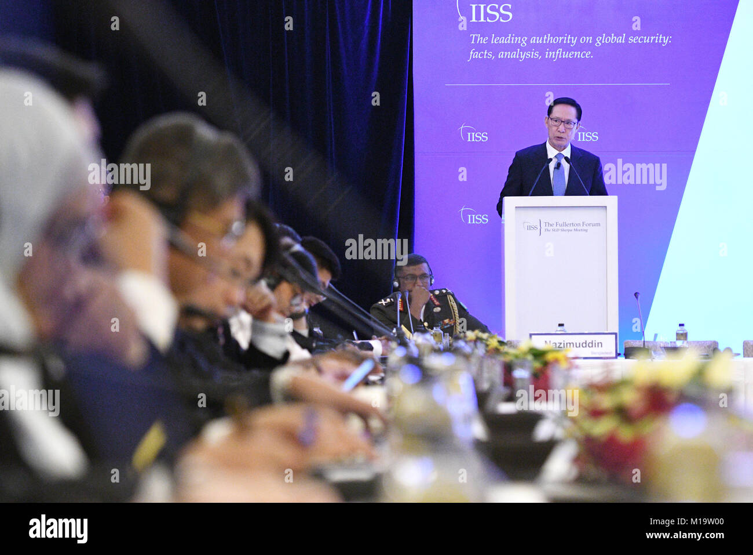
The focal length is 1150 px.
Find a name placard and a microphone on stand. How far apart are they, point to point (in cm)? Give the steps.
Name placard: pixel (580, 344), depth ≈ 456.8 cm
Microphone on stand: pixel (639, 349), depth ≈ 469.0 cm
Offset in the image plane ≈ 26.3 cm
Depth offset = 469.0 - 456.8 = 12.2 cm
Total distance = √(offset in the image plane² + depth offset²) = √(26.3² + 12.2²) = 29.0 cm
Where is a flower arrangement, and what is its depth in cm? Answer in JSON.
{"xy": [639, 410], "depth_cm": 222.8}
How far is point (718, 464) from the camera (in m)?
2.151
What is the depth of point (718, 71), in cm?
629.3
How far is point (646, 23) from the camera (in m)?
6.275
